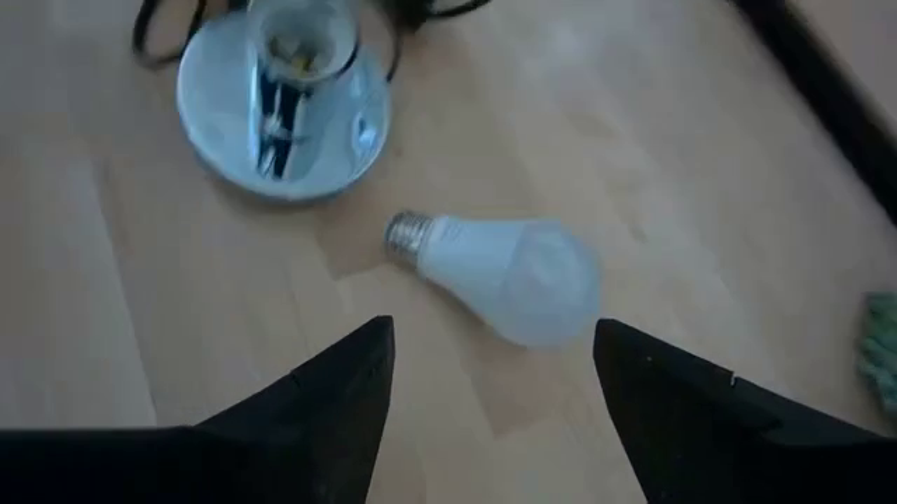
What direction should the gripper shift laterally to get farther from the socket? right
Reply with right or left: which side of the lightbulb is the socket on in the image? left
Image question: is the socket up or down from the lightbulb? up
